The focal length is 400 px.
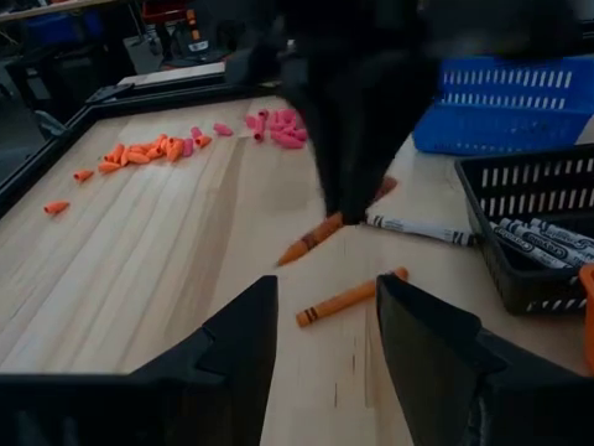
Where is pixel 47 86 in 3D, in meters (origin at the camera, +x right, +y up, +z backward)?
(-1.576, 0.865, -2.525)

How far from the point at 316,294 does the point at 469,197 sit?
0.120m

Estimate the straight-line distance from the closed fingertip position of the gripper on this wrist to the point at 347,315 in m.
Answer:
0.160

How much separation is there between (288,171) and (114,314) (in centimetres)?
20.8

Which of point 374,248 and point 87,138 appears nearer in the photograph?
point 374,248

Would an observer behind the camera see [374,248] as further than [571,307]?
Yes

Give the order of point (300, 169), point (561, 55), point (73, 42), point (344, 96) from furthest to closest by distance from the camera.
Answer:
1. point (73, 42)
2. point (300, 169)
3. point (344, 96)
4. point (561, 55)

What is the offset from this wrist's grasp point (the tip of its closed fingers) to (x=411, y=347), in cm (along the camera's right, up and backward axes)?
(1.3, -0.6, 2.7)

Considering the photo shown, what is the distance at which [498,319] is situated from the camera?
9.51 inches

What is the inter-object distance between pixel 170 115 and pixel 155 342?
0.396 meters

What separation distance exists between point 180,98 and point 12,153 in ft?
8.703

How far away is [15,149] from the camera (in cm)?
266.6

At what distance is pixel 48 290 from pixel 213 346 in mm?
332

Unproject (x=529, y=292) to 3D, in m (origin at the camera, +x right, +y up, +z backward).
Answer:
(0.126, -0.038, -0.215)

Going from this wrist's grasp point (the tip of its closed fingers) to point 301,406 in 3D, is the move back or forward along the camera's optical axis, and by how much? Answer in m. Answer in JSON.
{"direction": "forward", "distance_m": 0.112}

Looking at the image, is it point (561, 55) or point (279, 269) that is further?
point (279, 269)

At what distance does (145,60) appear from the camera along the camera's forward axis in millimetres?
3164

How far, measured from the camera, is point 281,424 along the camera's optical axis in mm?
215

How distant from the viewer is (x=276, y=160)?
1.409 feet

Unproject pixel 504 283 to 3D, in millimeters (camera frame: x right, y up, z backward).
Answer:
(118, -34, -227)

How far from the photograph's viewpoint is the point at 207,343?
0.218 ft

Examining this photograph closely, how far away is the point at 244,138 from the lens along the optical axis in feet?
1.584

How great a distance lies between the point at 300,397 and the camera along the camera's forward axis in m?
0.226

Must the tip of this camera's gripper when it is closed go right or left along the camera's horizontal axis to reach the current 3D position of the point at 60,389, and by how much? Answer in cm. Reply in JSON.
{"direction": "left", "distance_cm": 3.0}

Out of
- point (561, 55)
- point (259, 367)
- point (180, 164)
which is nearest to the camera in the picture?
point (259, 367)

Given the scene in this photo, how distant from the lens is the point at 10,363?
278 millimetres

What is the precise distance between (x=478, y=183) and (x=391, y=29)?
0.514ft
